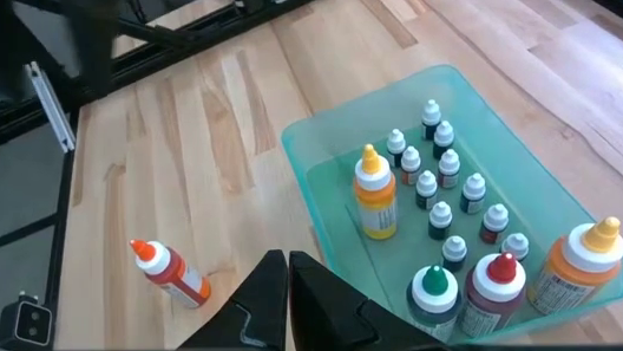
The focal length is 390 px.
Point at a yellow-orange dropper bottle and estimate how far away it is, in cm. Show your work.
Location: (372, 193)
Edges: (355, 193), (395, 192)
Span in the image = sqrt((395 - 355)**2 + (193 - 192)**2) = 40 px
Actual span ~ 3.3 cm
Distance = focal length * actual span / span in the image = 390 * 3.3 / 40 = 32.2 cm
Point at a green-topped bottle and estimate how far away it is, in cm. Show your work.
Location: (431, 290)
Edges: (409, 287), (458, 312)
Span in the image = sqrt((458 - 409)**2 + (312 - 287)**2) = 55 px
Actual span ~ 3.5 cm
Distance = focal length * actual span / span in the image = 390 * 3.5 / 55 = 24.8 cm
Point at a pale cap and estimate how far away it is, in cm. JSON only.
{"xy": [583, 266], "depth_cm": 23.2}
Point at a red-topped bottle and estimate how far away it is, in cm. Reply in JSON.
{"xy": [493, 285], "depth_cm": 23.6}
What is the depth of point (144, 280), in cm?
44.5
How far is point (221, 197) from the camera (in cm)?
47.4
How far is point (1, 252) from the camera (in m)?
1.882
